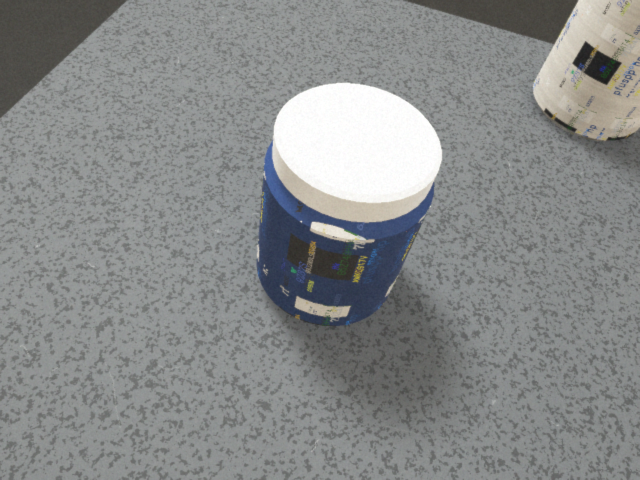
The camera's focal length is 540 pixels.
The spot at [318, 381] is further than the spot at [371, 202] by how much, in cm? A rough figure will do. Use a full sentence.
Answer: Behind the spot at [371, 202], at a greater camera distance, sits the spot at [318, 381], by 6 cm.
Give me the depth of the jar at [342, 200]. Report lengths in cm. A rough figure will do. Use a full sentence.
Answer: Measured from the camera, the jar at [342, 200] is 19 cm away.
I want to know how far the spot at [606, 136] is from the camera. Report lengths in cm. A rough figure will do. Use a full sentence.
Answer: Along the camera's viewing axis, the spot at [606, 136] is 37 cm out.
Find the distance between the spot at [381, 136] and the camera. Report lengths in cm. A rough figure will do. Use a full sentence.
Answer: The range from the camera to the spot at [381, 136] is 21 cm.
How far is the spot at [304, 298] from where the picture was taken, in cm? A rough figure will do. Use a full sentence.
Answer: In this image, the depth of the spot at [304, 298] is roughly 24 cm.
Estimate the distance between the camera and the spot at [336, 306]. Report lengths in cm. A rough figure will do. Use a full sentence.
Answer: The estimated depth of the spot at [336, 306] from the camera is 24 cm.
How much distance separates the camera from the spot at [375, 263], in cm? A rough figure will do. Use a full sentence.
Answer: From the lens, the spot at [375, 263] is about 22 cm away.
